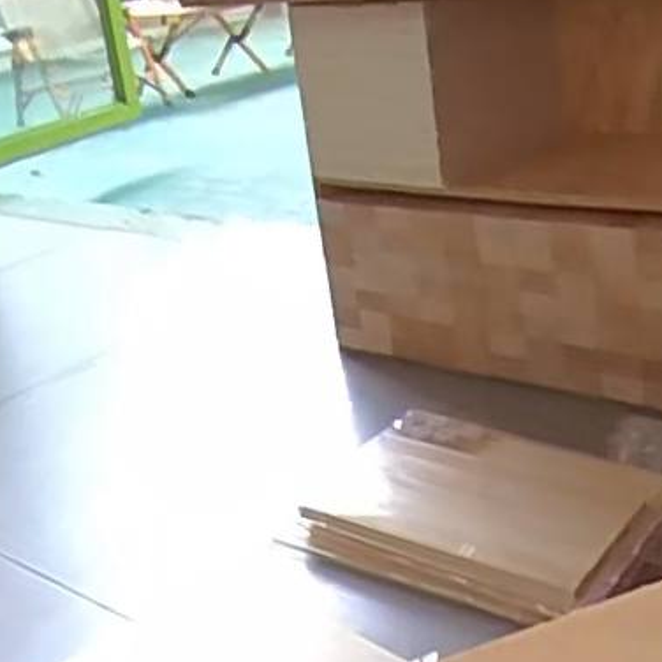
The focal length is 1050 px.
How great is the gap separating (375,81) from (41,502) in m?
0.640

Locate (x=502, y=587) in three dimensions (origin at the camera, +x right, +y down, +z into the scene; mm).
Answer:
(148, 219, 915)

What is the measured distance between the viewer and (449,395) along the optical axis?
4.538 ft

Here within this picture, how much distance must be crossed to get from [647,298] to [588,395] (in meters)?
0.152

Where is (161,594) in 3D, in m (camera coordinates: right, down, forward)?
(-0.164, 0.253, 1.033)

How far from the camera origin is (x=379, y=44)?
125.4 cm

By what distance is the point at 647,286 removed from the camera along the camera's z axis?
3.783 feet

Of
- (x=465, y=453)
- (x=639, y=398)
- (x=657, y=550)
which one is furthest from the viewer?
(x=639, y=398)

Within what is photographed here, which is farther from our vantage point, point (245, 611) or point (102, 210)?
point (102, 210)

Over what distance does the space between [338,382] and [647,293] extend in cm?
47.5

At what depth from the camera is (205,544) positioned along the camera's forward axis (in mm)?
1112

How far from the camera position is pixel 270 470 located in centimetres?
123.9

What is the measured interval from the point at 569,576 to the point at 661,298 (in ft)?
1.265

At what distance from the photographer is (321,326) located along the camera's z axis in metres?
1.561

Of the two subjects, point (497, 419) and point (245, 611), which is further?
point (497, 419)

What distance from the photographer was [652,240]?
1130 mm

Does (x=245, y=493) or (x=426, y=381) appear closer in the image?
(x=245, y=493)

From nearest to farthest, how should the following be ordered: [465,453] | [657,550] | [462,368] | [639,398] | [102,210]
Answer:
1. [657,550]
2. [465,453]
3. [639,398]
4. [462,368]
5. [102,210]

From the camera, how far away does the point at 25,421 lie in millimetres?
1507

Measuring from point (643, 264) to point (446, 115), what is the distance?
541mm

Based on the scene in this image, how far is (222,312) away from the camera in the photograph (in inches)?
65.76

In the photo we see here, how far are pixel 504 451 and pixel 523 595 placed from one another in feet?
0.718

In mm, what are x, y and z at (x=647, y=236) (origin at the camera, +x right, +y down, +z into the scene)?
(345, -103, 1132)
